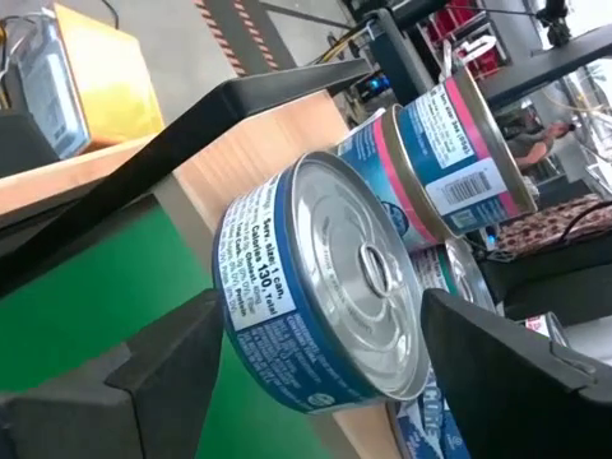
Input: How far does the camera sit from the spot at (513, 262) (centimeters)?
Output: 60.6
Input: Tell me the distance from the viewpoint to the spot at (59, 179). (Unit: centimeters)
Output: 25.1
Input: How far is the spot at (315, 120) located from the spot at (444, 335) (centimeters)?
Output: 18.4
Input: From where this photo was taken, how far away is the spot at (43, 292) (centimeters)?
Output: 22.3
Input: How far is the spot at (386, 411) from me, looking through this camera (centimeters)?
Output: 18.2
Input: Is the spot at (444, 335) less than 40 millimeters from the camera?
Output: no
